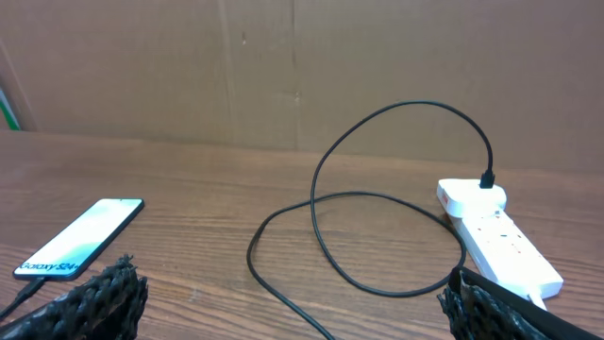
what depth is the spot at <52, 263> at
0.353 meters
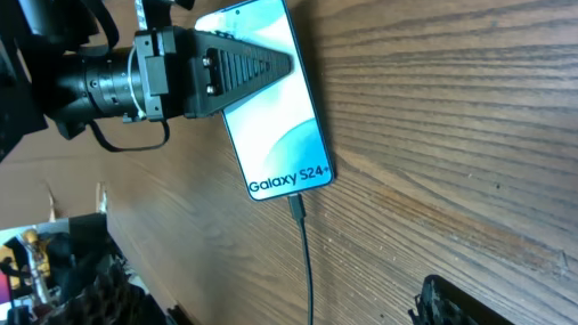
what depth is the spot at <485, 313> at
0.072 meters
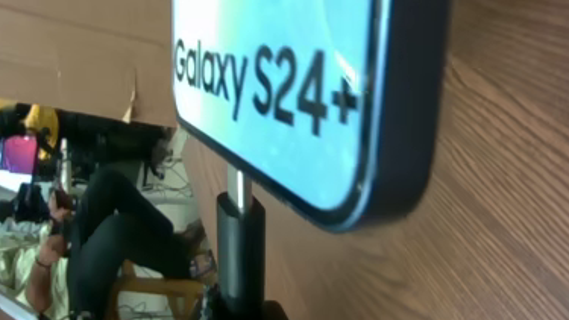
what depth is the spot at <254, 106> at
0.065 meters
